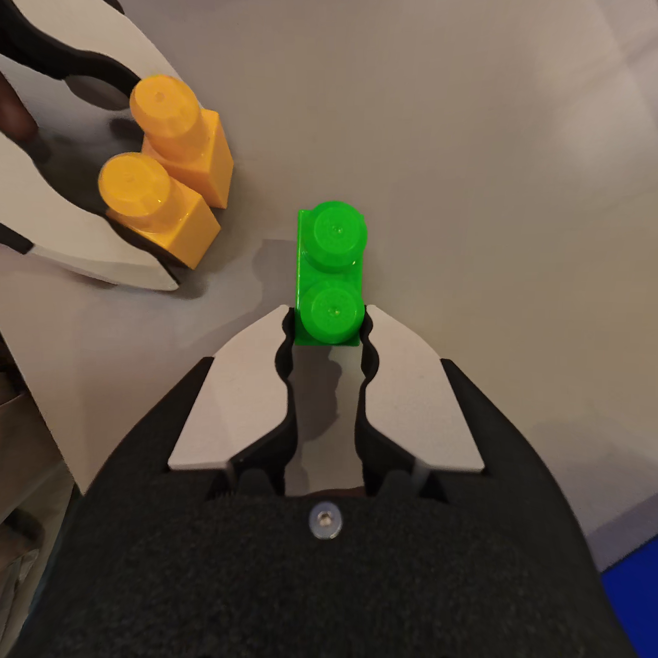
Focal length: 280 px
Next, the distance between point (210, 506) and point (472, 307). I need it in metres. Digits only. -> 0.191
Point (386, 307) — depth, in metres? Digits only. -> 0.183
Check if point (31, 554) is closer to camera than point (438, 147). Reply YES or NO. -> NO.
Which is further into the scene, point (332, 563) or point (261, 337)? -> point (261, 337)
